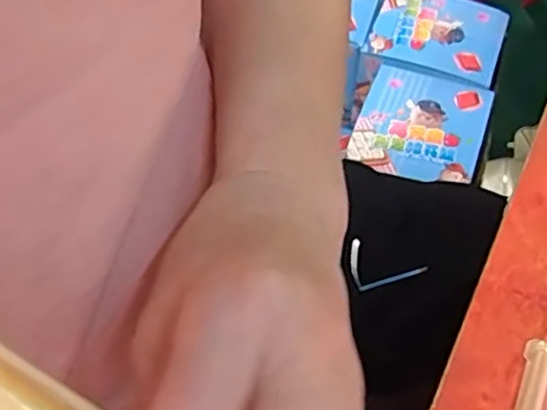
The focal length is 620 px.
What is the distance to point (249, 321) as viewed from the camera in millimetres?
153

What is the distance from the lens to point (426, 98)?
74.9 cm

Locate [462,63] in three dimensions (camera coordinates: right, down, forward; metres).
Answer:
(0.239, -0.174, 0.789)

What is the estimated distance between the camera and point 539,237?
0.314 meters

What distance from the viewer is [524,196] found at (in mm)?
330

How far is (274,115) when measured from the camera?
0.253 metres

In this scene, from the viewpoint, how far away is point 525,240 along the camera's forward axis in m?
0.315

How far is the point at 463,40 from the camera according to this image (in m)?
0.809

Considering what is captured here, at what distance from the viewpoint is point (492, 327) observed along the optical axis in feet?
0.938

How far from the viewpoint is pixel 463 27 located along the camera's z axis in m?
0.822
